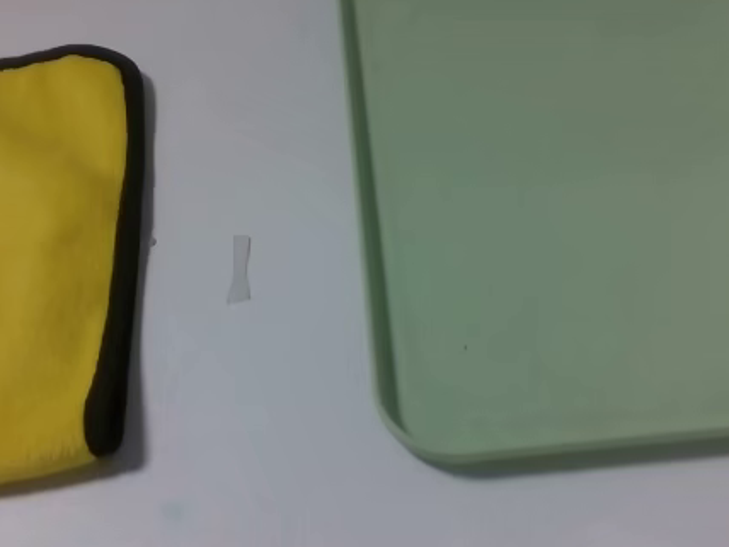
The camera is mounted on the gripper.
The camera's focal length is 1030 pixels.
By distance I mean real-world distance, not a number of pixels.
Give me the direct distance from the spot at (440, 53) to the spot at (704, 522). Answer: About 296 mm.
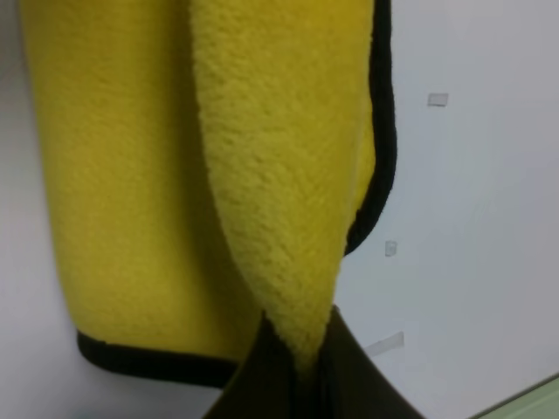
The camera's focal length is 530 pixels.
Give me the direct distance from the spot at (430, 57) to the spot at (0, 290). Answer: About 190 mm.
